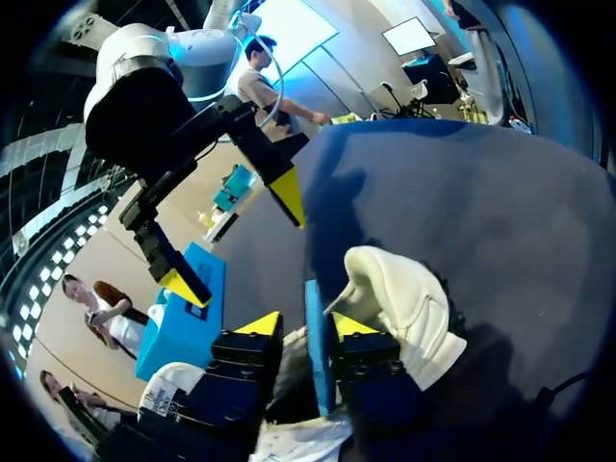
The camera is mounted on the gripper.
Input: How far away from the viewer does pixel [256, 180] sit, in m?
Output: 1.53
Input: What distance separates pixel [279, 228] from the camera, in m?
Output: 0.50
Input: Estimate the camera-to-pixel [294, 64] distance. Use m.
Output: 1.21
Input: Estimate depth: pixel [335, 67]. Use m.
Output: 1.49
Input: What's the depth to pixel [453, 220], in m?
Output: 0.19
